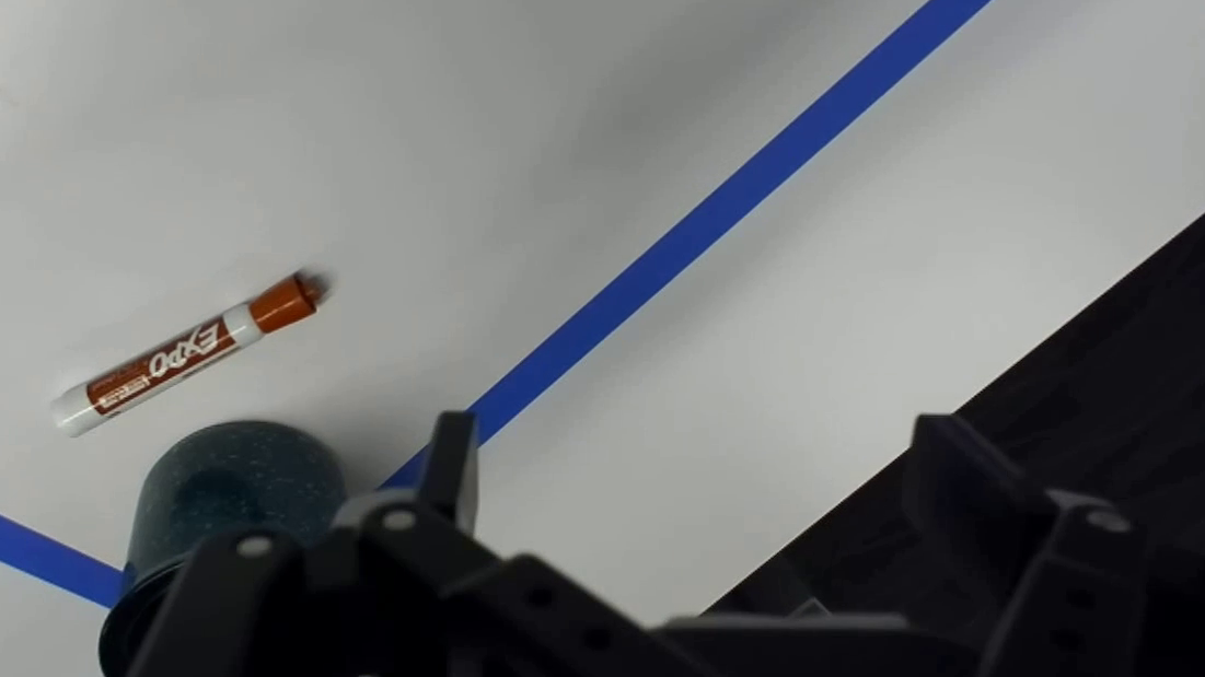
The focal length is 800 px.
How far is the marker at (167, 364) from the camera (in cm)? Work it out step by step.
Physical size ≈ 12.6 cm
Edges: (56, 422), (320, 285)
Size in the image = √((320 − 56)² + (422 − 285)²) = 297 px
Depth = focal length × physical size ÷ size in the image = 800 × 12.6 ÷ 297 = 33.9 cm
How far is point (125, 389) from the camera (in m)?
0.34
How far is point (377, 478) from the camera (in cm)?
42.2
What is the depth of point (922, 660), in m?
0.09
